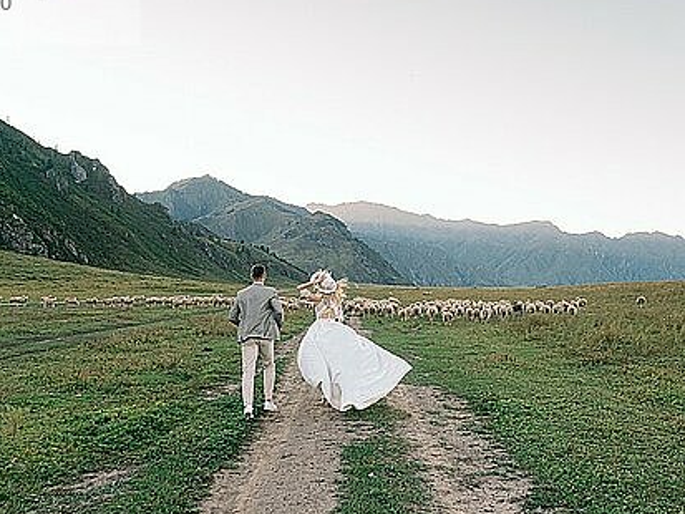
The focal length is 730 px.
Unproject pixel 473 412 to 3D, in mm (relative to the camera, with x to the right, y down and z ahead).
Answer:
(2708, 3201, 14983)

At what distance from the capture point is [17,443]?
40.7ft

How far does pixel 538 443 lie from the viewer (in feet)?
40.0

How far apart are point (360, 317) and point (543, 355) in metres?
19.0

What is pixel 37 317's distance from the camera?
1504 inches

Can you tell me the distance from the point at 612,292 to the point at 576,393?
3932 centimetres

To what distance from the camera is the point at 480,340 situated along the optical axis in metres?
28.3

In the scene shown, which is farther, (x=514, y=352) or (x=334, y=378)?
(x=514, y=352)

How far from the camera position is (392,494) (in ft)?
31.2

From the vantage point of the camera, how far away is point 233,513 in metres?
8.97

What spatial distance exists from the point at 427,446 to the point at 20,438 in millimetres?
6843

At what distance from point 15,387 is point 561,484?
13386 millimetres

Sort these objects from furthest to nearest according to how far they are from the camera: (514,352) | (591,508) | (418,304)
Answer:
1. (418,304)
2. (514,352)
3. (591,508)

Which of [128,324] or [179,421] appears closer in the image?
[179,421]

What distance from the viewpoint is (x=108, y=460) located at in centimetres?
1182

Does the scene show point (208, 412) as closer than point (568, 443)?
No

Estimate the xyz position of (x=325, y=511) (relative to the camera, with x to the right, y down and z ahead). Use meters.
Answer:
(-0.19, 3.09, 8.93)

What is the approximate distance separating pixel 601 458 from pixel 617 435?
167 centimetres

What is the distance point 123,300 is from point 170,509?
49155 millimetres

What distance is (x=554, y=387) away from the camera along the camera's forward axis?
689 inches

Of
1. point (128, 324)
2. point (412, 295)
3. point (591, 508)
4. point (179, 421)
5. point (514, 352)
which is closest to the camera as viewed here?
point (591, 508)

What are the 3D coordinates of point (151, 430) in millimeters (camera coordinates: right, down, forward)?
(-3415, 3122, 13443)

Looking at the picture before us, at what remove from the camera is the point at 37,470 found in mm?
11115
